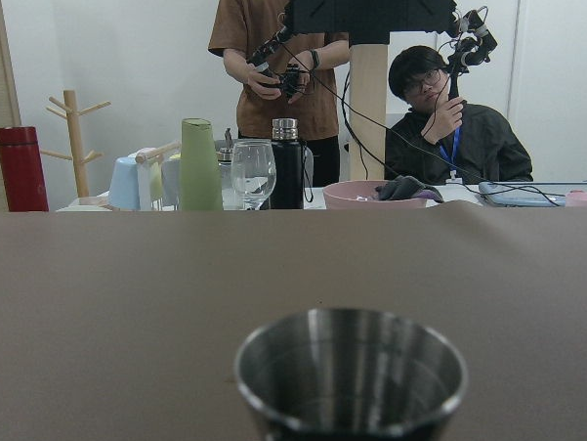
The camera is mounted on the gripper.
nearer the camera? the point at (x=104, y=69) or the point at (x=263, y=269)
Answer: The point at (x=263, y=269)
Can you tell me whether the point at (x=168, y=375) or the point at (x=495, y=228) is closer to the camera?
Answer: The point at (x=168, y=375)
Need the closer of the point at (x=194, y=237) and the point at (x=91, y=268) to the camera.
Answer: The point at (x=91, y=268)
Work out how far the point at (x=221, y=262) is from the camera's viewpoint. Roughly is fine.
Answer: Approx. 48 centimetres
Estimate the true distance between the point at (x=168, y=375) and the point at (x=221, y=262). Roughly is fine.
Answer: Approx. 20 centimetres
